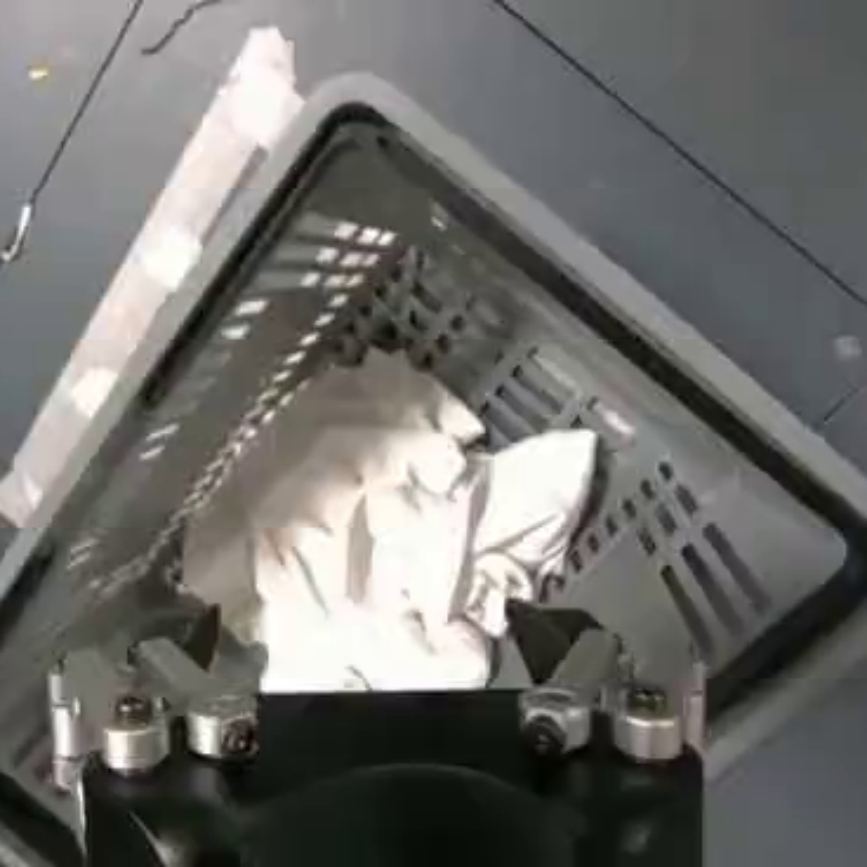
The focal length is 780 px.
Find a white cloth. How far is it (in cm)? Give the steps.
Pixel: (373, 533)
Edges: (223, 483), (527, 599)
Size in the image = √((527 − 223)² + (599 − 483)²) = 325 px
Actual size ≈ 21.7 cm
Depth = focal length × actual size ÷ size in the image = 780 × 21.7 ÷ 325 = 52.1 cm
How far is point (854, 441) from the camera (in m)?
0.49
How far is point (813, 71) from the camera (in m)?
0.45
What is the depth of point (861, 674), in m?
0.53
